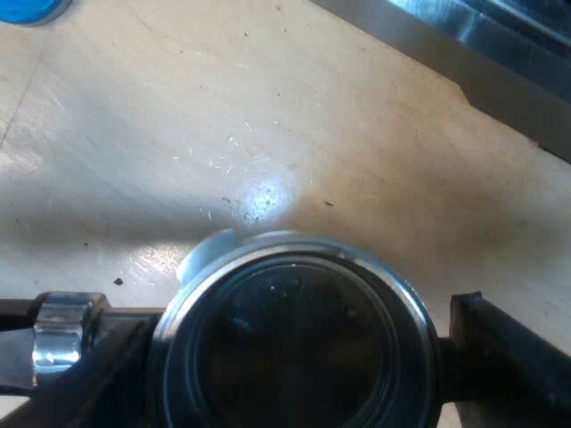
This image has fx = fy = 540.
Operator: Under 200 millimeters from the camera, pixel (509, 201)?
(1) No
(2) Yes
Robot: (1)
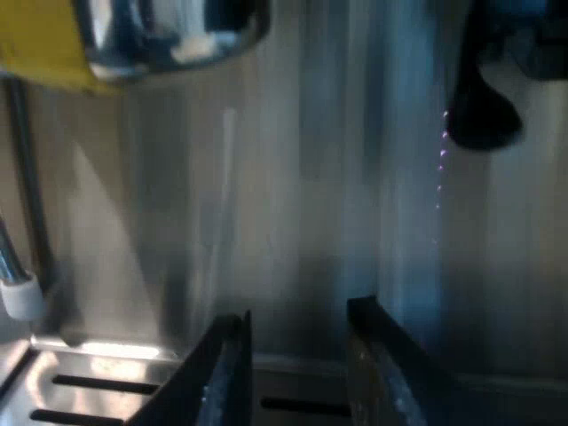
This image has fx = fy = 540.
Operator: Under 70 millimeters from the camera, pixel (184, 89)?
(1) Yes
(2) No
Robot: (2)
